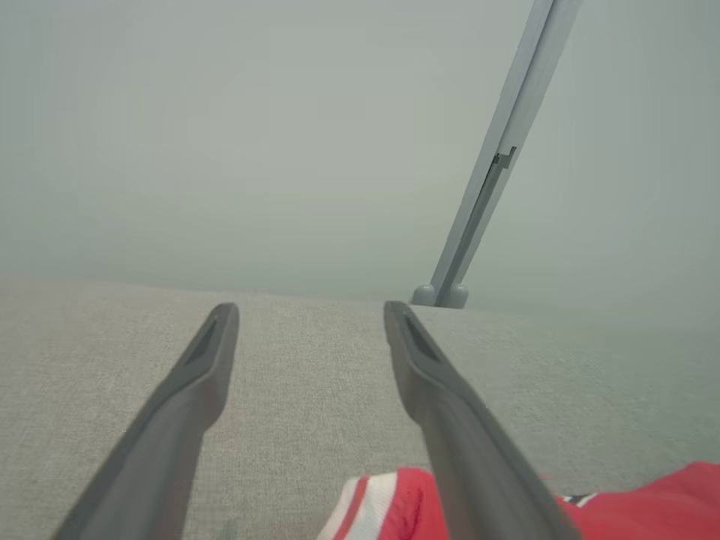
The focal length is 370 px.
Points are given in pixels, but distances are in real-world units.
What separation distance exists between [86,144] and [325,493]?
1.790ft

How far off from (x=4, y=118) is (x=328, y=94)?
43.7 cm

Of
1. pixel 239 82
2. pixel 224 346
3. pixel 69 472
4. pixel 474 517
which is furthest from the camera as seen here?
pixel 239 82

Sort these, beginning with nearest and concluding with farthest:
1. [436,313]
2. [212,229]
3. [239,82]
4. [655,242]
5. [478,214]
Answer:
1. [436,313]
2. [239,82]
3. [212,229]
4. [478,214]
5. [655,242]

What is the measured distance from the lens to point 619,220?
752mm

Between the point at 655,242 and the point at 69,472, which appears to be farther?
the point at 655,242

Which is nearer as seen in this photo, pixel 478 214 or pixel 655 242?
pixel 478 214

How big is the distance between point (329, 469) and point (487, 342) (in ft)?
0.71

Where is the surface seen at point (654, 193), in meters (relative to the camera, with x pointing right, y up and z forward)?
(0.543, 0.142, 0.734)

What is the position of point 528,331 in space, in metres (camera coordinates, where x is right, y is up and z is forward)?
(0.175, -0.065, 0.403)

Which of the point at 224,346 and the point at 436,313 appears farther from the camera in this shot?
the point at 436,313

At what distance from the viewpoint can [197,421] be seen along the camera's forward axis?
69mm

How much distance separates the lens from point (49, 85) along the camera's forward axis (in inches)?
16.83

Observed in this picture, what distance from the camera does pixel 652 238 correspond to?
2.588 ft

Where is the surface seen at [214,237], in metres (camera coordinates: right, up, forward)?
(-0.238, 0.054, 0.584)

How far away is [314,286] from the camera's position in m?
0.68

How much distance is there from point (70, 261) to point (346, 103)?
497mm

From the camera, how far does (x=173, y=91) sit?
0.47 metres

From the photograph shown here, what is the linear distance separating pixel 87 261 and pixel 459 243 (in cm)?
65.0

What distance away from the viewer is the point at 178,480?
6.0cm

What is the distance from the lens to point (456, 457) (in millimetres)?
66

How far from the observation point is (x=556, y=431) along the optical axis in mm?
265

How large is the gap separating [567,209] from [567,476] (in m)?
0.60
